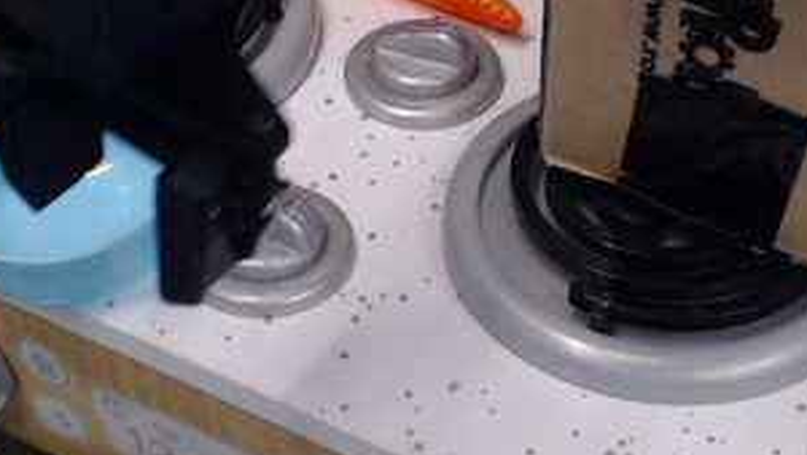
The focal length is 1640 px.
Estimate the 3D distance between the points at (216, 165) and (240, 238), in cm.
4.5
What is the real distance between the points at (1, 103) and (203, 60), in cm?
5.8
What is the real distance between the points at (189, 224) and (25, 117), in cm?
6.2
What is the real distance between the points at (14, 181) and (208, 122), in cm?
8.6
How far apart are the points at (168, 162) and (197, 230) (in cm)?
1.7
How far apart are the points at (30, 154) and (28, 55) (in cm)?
3.2
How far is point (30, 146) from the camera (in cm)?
41.0
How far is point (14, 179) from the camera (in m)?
0.41
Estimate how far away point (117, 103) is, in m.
0.38
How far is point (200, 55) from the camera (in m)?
0.37
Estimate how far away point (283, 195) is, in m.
0.37
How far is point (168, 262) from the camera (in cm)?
39.0
